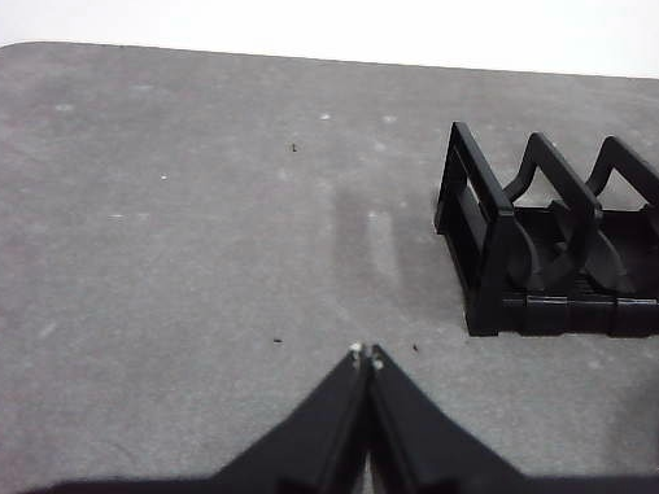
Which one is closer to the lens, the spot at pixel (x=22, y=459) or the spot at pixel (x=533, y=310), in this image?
spot at pixel (x=22, y=459)
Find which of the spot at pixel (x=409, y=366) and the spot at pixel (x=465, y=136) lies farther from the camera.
spot at pixel (x=465, y=136)
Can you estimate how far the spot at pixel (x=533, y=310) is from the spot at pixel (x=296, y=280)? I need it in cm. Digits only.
13.6
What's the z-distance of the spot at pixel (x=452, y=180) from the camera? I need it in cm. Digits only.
38.8
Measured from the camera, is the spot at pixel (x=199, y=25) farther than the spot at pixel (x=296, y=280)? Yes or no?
yes
